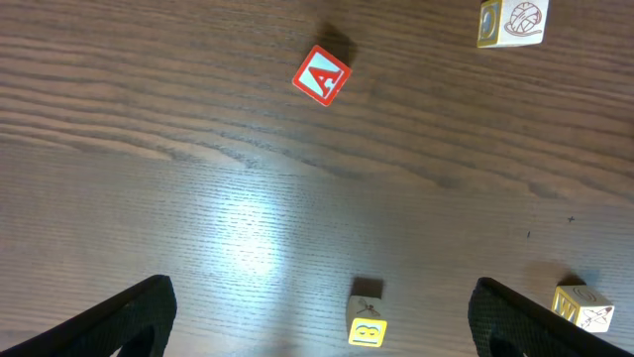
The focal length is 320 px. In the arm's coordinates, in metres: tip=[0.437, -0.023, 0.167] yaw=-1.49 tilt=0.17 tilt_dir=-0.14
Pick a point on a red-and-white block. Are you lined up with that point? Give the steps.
Red-and-white block: pixel (322, 74)
Spot straight below the gripper: (310, 159)
Gap right in the picture ≈ 0.007 m
Gap up in the picture ≈ 0.066 m
Picture right, in the arm's axes = (cos(yaw), sin(yaw)) = (cos(-1.49), sin(-1.49)) = (0.081, -0.997)
Picture up, in the arm's axes = (-sin(yaw), cos(yaw)) = (0.997, 0.081)
Move = gap right · picture right + gap up · picture up = 0.007 · (0.081, -0.997) + 0.066 · (0.997, 0.081) = (0.066, -0.002) m
Target = tip + move = (0.437, -0.023) + (0.066, -0.002) = (0.503, -0.025) m
Distance to move = √(0.066² + (-0.002)²) = 0.066 m
Lined up (within 0.02 m)? 0.066 ≥ 0.02, so no
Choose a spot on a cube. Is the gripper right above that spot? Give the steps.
Cube: pixel (367, 320)
Spot straight below the gripper: (310, 159)
Gap right in the picture ≈ 0.048 m
Gap up in the picture ≈ -0.134 m
Picture right, in the arm's axes = (cos(yaw), sin(yaw)) = (cos(-1.49), sin(-1.49)) = (0.081, -0.997)
Picture up, in the arm's axes = (-sin(yaw), cos(yaw)) = (0.997, 0.081)
Move = gap right · picture right + gap up · picture up = 0.048 · (0.081, -0.997) + (-0.134) · (0.997, 0.081) = (-0.130, -0.059) m
Target = tip + move = (0.437, -0.023) + (-0.130, -0.059) = (0.307, -0.082) m
Distance to move = √((-0.130)² + (-0.059)²) = 0.143 m
Lined up (within 0.02 m)? 0.143 ≥ 0.02, so no
